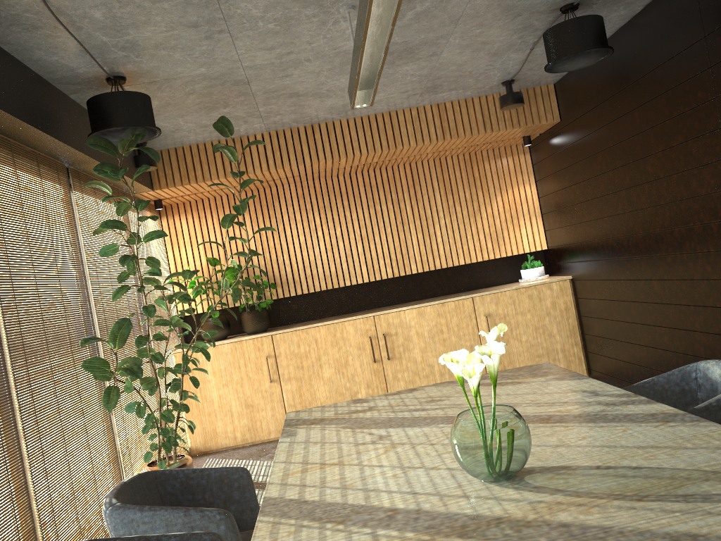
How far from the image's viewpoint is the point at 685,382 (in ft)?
11.6

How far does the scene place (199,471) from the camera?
11.1 feet

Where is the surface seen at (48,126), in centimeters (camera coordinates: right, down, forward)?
(-214, -99, 428)

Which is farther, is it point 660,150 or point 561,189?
point 561,189

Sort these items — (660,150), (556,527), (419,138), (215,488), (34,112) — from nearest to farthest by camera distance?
(556,527), (215,488), (34,112), (660,150), (419,138)

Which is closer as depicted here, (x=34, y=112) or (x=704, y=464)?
(x=704, y=464)

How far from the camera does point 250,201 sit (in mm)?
8022

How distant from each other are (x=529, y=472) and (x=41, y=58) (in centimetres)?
383

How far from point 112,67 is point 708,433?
13.7 ft

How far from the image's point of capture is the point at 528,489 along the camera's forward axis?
2133 mm

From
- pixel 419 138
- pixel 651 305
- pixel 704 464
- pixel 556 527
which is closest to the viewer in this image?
pixel 556 527

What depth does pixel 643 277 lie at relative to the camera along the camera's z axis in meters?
5.92

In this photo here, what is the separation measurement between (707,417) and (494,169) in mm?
5663

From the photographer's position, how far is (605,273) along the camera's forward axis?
22.0 ft

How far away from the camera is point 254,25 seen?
4112 millimetres

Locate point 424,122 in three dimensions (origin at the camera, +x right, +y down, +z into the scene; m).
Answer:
(0.72, -1.66, 7.02)

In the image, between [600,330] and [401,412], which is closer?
[401,412]

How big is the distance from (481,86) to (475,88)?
7 cm

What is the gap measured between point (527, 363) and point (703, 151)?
11.7ft

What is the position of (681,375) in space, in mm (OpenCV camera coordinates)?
(1817, 592, 3537)

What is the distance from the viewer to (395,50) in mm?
5078

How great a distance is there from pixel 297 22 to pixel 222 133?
1491 millimetres

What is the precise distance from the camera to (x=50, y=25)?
3.61 metres
